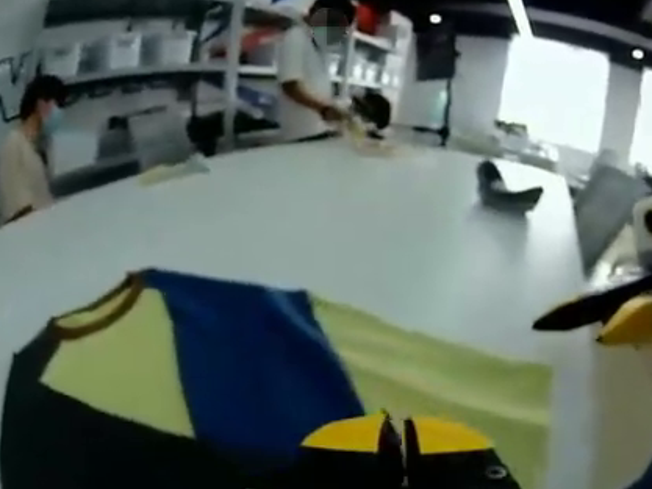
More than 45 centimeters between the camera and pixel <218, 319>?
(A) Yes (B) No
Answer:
B
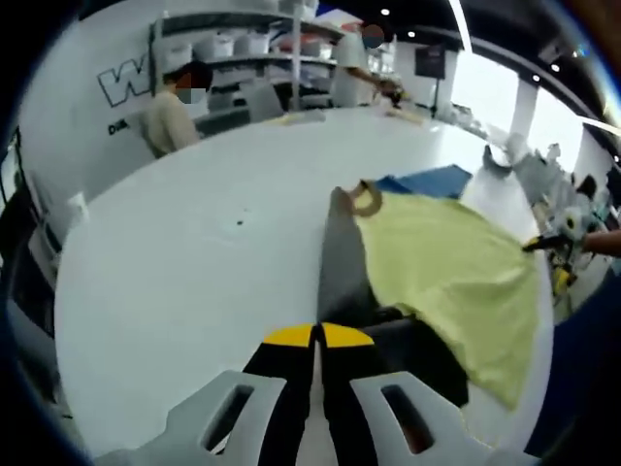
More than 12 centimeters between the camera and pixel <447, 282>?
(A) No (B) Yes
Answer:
B
